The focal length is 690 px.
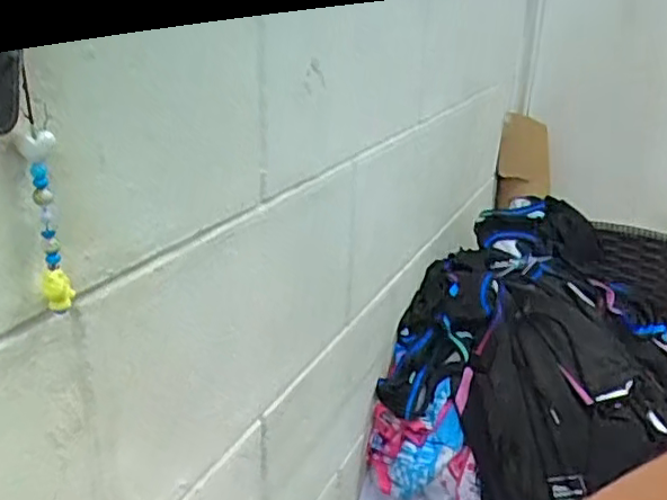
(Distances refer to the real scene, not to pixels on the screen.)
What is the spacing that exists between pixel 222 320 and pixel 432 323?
1.732 feet

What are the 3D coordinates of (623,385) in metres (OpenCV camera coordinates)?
(0.394, 0.184, 0.931)

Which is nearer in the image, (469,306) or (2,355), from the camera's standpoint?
(2,355)

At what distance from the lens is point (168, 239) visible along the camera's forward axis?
0.461 m

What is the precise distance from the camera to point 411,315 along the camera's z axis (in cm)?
102.8

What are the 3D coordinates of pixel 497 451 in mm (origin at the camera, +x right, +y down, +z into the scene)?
(202, 248, 845)

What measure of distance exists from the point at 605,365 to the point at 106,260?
748mm

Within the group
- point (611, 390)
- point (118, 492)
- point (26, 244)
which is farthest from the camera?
point (611, 390)

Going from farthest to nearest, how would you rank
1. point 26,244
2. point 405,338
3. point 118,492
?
point 405,338, point 118,492, point 26,244

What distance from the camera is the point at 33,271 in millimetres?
355

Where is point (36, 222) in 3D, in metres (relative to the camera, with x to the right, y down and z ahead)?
(-0.150, -0.014, 0.346)

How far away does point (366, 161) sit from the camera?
3.643ft

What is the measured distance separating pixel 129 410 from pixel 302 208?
10.91 inches

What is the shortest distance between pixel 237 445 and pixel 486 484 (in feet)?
1.258

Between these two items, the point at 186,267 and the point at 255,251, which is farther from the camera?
the point at 255,251

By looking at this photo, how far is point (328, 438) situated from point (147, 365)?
16.35 inches

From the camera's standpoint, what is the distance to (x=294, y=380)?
698mm

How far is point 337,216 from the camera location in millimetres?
727

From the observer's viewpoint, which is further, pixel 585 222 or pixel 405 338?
pixel 585 222

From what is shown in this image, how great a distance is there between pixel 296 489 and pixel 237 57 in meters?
0.473

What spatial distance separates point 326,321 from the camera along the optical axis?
75.7 centimetres

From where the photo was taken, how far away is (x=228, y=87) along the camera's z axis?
550 millimetres

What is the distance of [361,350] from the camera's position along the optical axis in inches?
35.12
